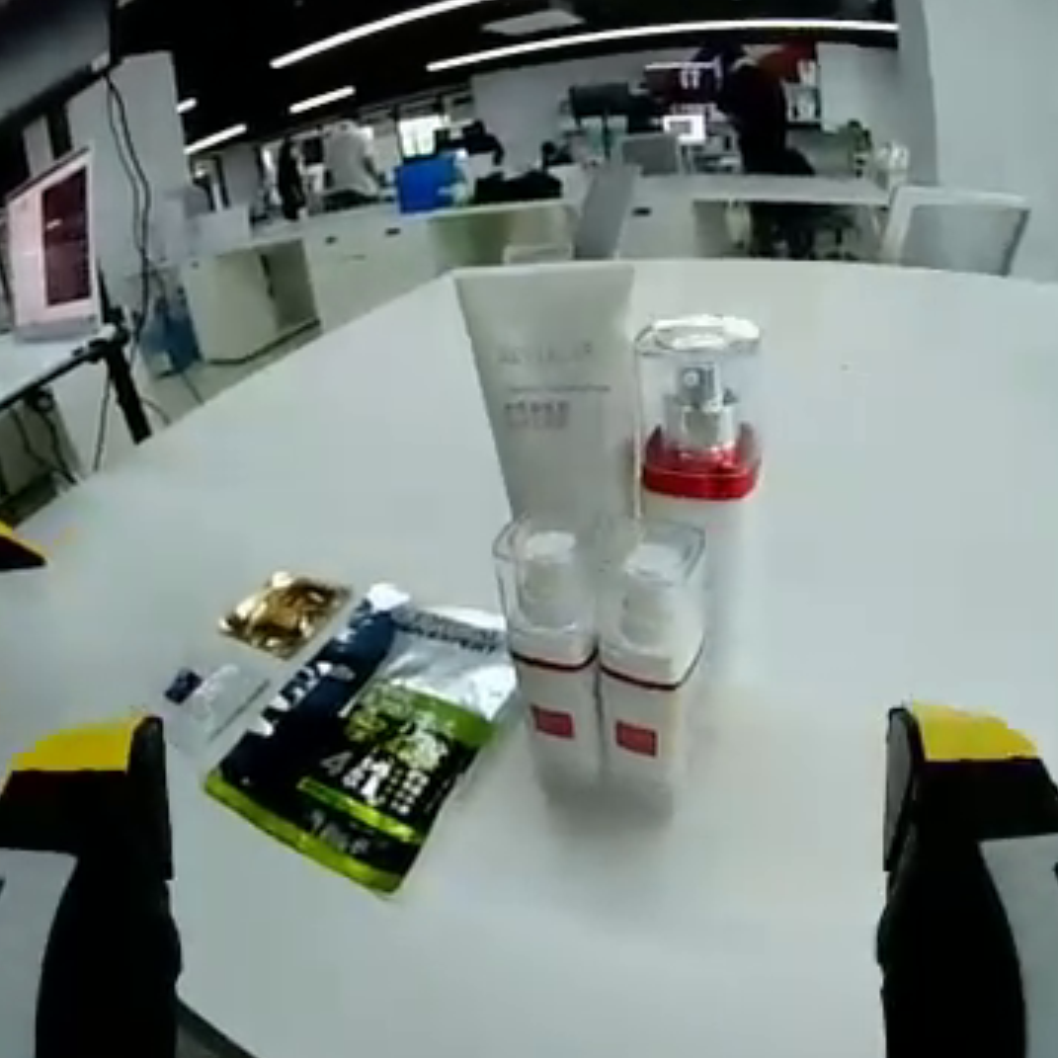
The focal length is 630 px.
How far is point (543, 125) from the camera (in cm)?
497.7
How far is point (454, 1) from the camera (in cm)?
379.3
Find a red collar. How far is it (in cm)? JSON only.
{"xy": [700, 478], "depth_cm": 19.0}
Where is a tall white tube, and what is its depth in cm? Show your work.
Position in the image: (549, 401)
Edges: (484, 398), (629, 398)
Size in pixels = 629 - 484 = 145 px
Actual size ≈ 4.9 cm
Depth = focal length * actual size / size in pixels = 630 * 4.9 / 145 = 21.3 cm
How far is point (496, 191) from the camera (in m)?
2.668
